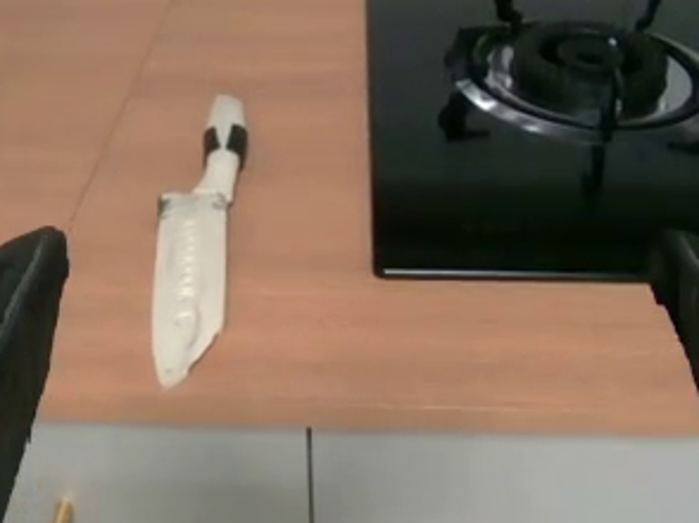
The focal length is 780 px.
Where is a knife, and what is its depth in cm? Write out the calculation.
Location: (191, 250)
Opposite edges: (158, 236), (227, 245)
Apparent span = √((227 - 158)² + (245 - 236)²) = 70 px
Actual span ≈ 4.2 cm
Distance from the camera = focal length · actual span / apparent span = 780 · 4.2 / 70 = 46.8 cm
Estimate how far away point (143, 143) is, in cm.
55.3
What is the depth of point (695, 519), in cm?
46.6
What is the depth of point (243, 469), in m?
0.455
